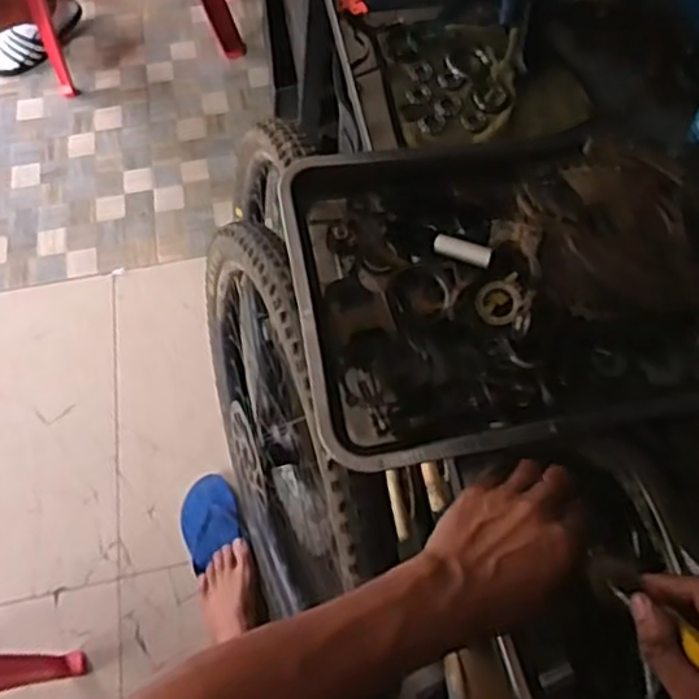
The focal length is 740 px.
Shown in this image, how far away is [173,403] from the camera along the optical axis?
157.1cm

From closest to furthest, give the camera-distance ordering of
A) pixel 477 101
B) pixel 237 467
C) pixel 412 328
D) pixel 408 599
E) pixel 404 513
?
pixel 408 599 < pixel 412 328 < pixel 477 101 < pixel 404 513 < pixel 237 467

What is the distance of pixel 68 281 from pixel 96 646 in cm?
70.0

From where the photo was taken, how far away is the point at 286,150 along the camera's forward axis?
102.7 cm

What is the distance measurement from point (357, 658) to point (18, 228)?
59.57 inches

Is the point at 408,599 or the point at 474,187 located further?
the point at 474,187

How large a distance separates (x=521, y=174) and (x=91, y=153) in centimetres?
135.2

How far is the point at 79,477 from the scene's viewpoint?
5.051 ft

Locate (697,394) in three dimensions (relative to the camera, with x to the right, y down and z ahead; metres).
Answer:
(0.306, 0.031, 0.690)

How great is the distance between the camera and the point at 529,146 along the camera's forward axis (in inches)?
29.30

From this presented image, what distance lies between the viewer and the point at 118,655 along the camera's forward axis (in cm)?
142.9

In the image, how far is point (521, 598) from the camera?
0.551 m

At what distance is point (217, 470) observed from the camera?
1518 millimetres

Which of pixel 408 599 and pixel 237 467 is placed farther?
pixel 237 467

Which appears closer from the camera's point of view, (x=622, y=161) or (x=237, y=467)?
(x=622, y=161)

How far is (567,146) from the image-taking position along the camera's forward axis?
729mm

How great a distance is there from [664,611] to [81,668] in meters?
1.147

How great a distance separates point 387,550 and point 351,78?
53.0cm

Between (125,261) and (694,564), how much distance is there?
52.29 inches

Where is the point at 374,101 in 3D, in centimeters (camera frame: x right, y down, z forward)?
(2.9, -28.5, 81.4)

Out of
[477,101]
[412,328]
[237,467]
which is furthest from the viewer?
[237,467]

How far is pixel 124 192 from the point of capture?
1748 millimetres

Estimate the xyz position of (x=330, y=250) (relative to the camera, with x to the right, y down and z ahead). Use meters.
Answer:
(-0.018, -0.100, 0.720)
